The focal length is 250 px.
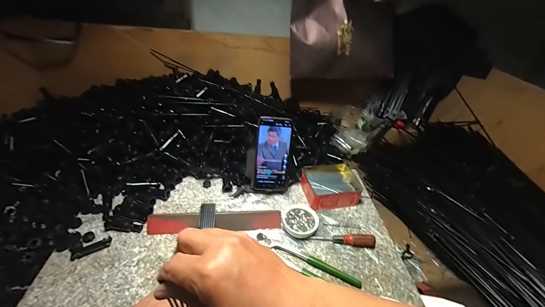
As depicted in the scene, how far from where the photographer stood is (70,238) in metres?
0.470

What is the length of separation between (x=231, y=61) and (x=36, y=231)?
61.1cm

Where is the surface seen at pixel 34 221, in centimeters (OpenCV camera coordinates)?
(-44.3, 12.7, 46.9)

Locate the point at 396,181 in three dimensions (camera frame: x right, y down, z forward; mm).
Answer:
(312, 69, 631)

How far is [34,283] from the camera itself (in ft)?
1.335

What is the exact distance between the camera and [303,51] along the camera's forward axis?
2.183ft

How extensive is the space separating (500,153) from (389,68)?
13.47 inches

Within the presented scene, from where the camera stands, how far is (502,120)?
62.6cm

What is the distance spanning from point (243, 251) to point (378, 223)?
1.531 ft

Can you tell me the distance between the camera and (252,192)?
60.2cm

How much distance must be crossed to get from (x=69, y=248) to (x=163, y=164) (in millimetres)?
236

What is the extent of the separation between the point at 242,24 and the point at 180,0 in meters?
0.247

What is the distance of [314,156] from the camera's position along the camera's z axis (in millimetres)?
675

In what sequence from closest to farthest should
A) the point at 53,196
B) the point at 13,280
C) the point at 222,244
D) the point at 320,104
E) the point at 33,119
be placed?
the point at 222,244 → the point at 13,280 → the point at 53,196 → the point at 33,119 → the point at 320,104

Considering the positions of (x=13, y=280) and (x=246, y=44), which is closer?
(x=13, y=280)

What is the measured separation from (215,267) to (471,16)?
1.025 m

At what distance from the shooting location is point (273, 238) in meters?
0.497

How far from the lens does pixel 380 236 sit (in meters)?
0.534

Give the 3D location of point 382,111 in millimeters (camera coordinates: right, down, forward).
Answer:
(331, -126, 758)

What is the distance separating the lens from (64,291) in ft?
1.310

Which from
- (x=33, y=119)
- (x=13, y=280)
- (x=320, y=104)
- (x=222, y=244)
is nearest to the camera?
(x=222, y=244)

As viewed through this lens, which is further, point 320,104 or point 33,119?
point 320,104

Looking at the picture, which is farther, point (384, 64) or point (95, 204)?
point (384, 64)
